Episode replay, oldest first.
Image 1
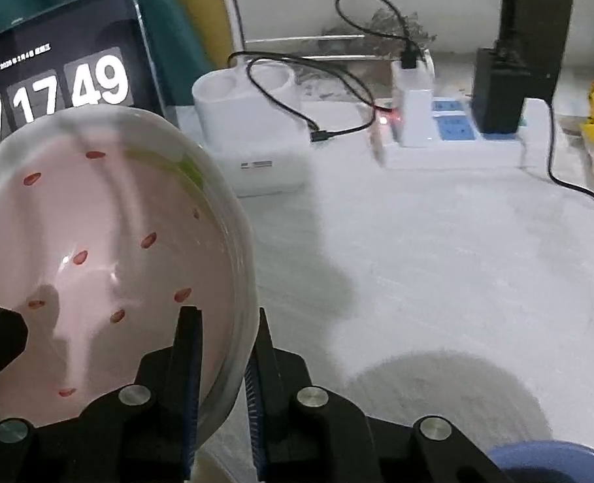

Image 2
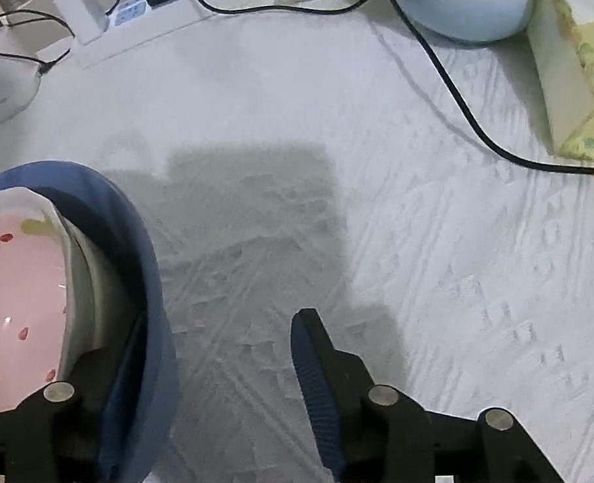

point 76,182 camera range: 5.1 in
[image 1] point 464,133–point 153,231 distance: 11.0 in
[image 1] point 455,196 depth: 12.3 in
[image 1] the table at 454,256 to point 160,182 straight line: 8.9 in
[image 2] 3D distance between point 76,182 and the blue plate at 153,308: 2.6 in
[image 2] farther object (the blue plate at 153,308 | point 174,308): point 174,308
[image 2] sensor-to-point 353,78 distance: 9.5 in
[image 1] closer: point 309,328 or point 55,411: point 55,411
